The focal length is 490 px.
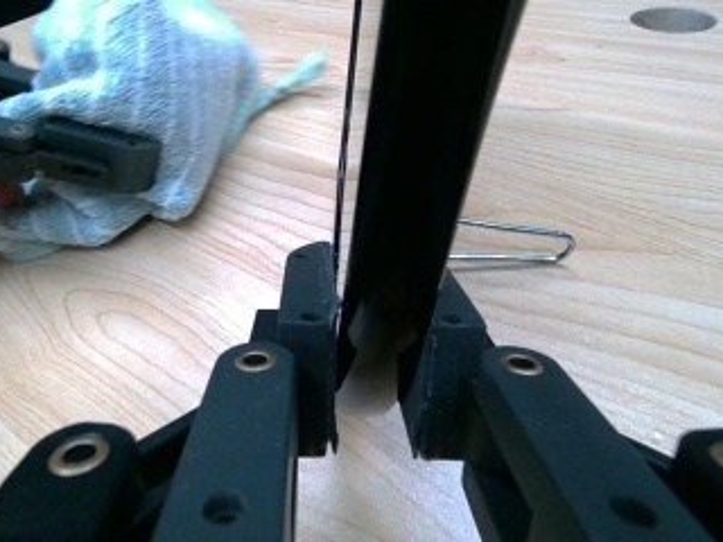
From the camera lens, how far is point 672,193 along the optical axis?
0.695ft

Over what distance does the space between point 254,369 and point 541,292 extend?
0.433ft

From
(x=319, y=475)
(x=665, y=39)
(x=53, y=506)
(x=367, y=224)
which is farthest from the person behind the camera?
(x=665, y=39)

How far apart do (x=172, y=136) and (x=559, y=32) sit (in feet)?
0.918

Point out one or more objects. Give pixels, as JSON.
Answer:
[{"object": "thin wire clip", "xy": [518, 240]}]

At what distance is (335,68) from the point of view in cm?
32.3

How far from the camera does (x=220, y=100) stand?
0.205m

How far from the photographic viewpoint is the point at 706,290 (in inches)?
6.85

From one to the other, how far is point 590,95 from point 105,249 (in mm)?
260

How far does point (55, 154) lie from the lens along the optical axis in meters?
0.162

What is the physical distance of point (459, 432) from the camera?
0.083m

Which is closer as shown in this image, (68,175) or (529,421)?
(529,421)

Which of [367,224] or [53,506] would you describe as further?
[367,224]

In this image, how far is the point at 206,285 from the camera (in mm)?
186

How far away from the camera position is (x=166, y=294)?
183 mm

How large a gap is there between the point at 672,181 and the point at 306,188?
15.7 centimetres

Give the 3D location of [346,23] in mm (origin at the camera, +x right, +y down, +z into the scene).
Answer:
(-12, -195, 386)

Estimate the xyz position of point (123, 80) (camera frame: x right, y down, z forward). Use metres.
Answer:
(-0.085, -0.068, 0.168)
